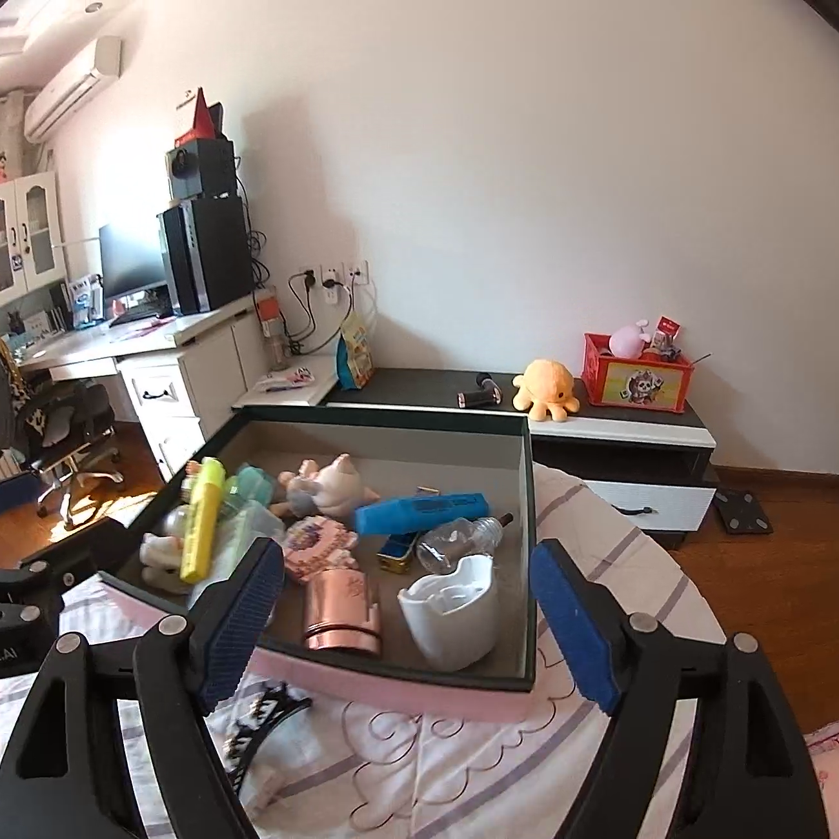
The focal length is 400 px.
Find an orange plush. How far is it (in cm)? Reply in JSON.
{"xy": [546, 383], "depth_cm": 100.8}
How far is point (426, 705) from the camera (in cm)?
16.6
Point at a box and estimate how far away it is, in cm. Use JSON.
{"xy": [399, 450], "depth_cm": 36.9}
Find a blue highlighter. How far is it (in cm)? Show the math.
Location: (410, 514)
Edge pixels: (353, 521), (488, 504)
Span in pixels = √((488 − 353)² + (521 − 504)²) = 136 px
Physical span ≈ 10.0 cm
Distance = focal length × physical span / span in pixels = 400 × 10.0 / 136 = 29.4 cm
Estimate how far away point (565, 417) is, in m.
1.017
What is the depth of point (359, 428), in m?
0.366
